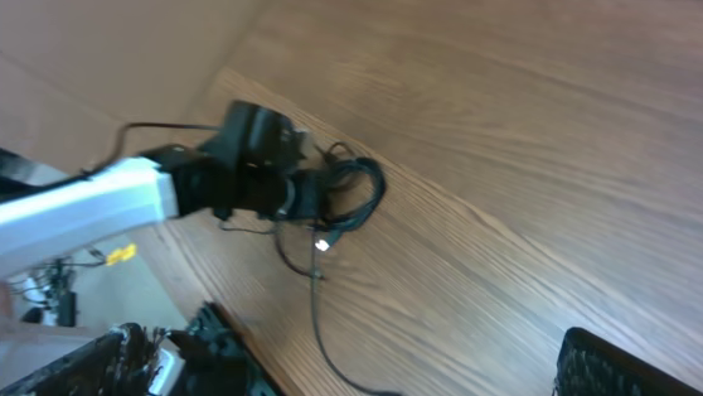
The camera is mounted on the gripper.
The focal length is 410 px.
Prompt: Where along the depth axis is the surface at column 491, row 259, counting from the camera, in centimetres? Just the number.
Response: 51.0

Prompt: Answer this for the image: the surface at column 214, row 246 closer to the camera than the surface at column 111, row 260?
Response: yes

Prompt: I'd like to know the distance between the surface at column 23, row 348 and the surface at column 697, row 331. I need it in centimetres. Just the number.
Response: 61.2

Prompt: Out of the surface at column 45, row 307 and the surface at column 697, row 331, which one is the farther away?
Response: surface at column 45, row 307

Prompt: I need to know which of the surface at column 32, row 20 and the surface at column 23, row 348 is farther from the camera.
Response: surface at column 32, row 20

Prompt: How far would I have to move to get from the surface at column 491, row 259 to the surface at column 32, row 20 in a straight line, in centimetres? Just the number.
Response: 83.3

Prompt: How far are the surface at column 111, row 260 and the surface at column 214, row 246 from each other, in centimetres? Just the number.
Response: 191.0

